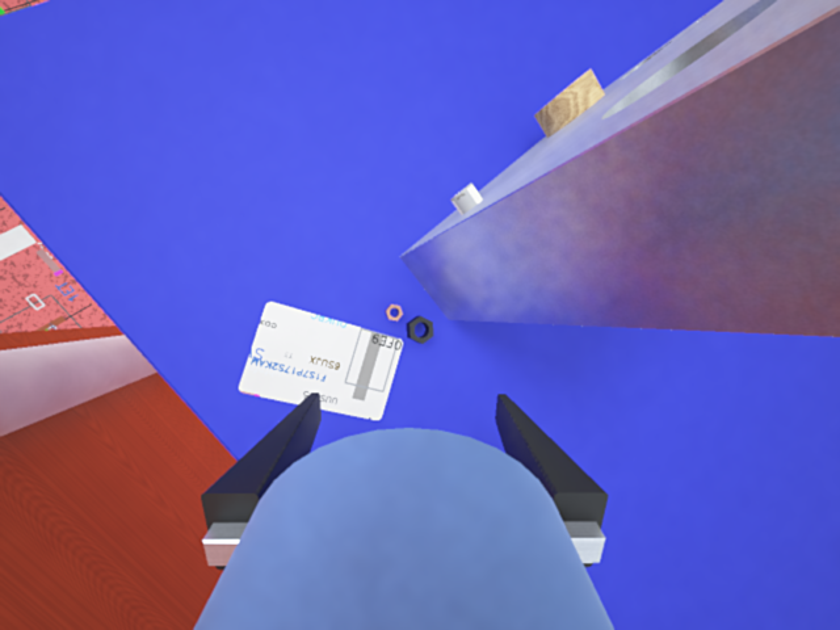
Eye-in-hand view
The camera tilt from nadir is 19°.
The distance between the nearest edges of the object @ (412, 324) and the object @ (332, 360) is 4 mm.
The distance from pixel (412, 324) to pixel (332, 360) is 54 mm.
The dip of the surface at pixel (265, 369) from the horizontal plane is 0°.
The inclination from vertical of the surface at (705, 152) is 0°.
